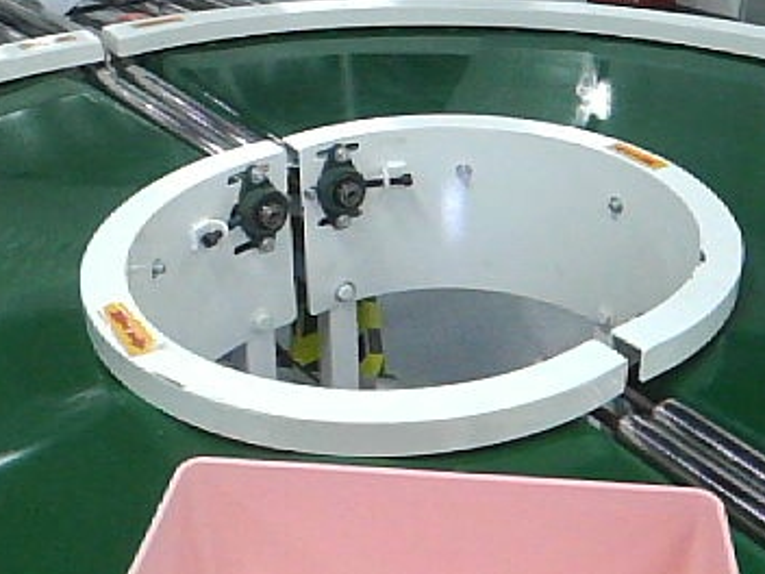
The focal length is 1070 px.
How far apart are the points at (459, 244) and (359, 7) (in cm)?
57.6
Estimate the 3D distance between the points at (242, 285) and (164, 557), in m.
0.668
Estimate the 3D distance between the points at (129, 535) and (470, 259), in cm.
70.9
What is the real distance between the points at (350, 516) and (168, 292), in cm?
54.0
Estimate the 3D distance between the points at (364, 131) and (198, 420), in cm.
55.0
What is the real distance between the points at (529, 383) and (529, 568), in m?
0.194
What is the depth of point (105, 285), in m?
0.955
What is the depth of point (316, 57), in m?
1.732
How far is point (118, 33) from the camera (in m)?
1.654
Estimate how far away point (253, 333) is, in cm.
128.3
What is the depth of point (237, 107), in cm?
147.7
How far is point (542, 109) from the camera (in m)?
1.466
